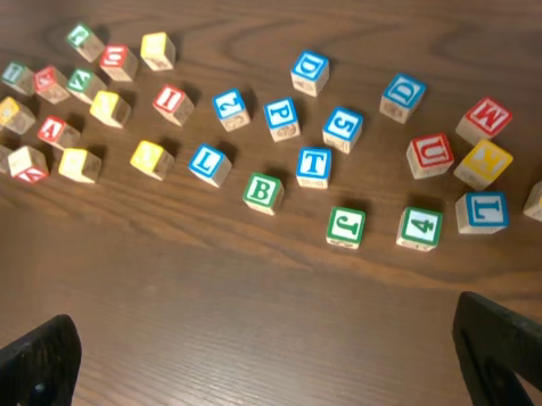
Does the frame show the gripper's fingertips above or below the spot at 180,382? Above.
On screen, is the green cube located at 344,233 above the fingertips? Yes.
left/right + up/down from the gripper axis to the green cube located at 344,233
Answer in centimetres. 8.0 cm right, 9.4 cm down.
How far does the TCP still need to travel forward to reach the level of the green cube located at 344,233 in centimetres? 21.6 cm.
